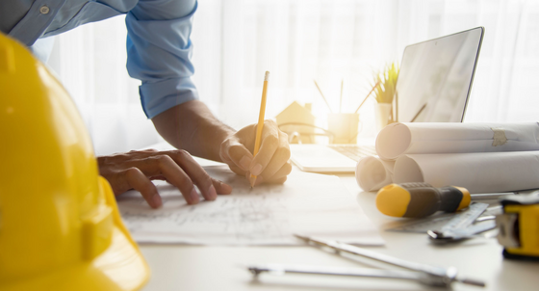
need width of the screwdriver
approx. 0.034 m
